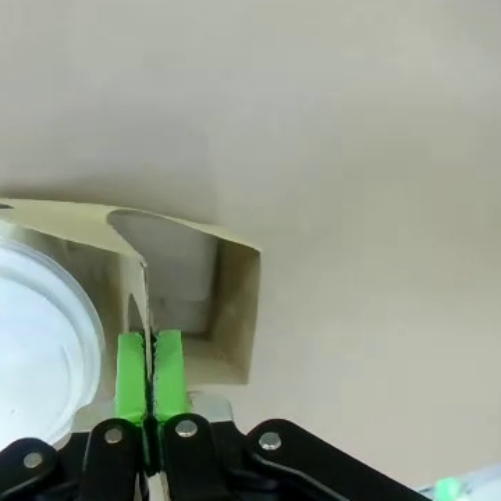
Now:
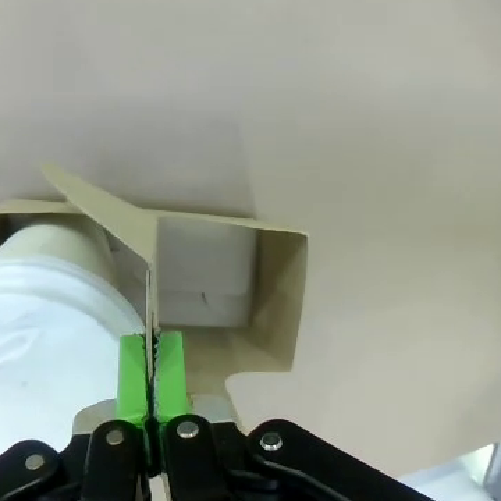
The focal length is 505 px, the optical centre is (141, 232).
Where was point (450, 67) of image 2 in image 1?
out of view
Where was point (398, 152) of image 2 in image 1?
[473, 154]
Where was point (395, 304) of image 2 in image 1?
[472, 303]
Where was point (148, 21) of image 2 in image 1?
[232, 32]
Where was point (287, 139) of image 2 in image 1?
[369, 144]
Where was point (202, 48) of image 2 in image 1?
[285, 57]
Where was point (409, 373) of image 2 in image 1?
[484, 372]
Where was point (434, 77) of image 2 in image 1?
out of view
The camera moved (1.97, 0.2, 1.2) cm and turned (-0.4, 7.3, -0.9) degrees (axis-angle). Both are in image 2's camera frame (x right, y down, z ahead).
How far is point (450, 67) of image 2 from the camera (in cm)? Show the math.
In image 1: out of view, so can't triangulate
Depth by eye ~ 36.4 cm
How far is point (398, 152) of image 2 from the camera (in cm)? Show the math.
In image 1: (473, 154)
Lens distortion: too large to triangulate
Depth by eye ~ 37.0 cm
